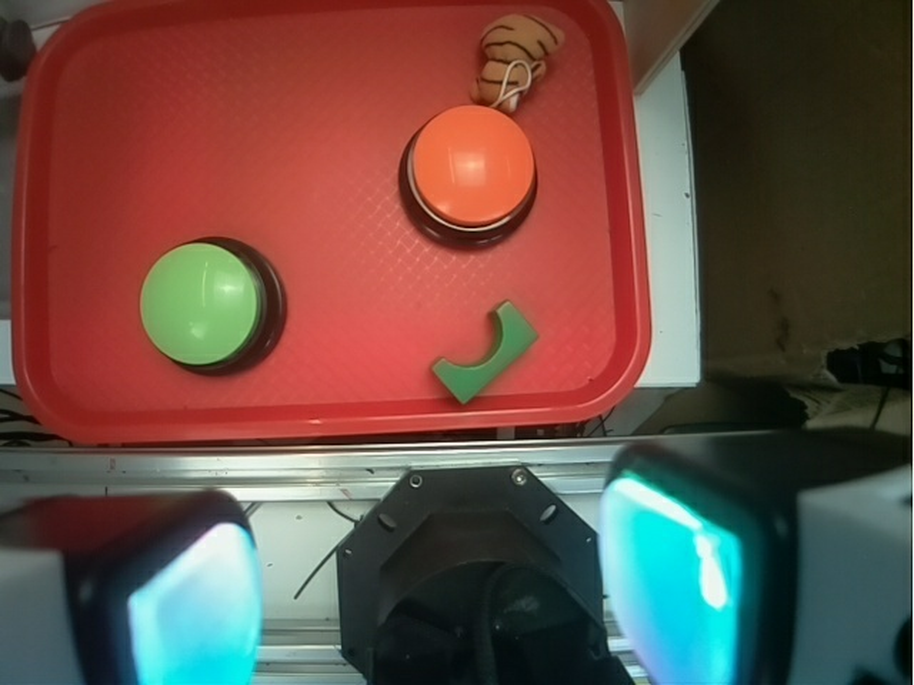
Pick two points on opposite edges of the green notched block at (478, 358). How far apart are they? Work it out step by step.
Actual size ≈ 6.3 cm
Endpoints: (447, 387), (524, 318)
Size in pixels = √((524 − 447)² + (387 − 318)²) = 103 px
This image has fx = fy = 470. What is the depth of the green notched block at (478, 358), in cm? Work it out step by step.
Depth = focal length × actual size ÷ size in pixels = 470 × 6.3 ÷ 103 = 28.7 cm
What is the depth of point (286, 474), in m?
0.29
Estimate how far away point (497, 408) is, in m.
0.30
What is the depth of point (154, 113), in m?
0.30
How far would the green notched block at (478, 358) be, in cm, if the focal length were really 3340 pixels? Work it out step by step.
Depth = focal length × actual size ÷ size in pixels = 3340 × 6.3 ÷ 103 = 204.3 cm
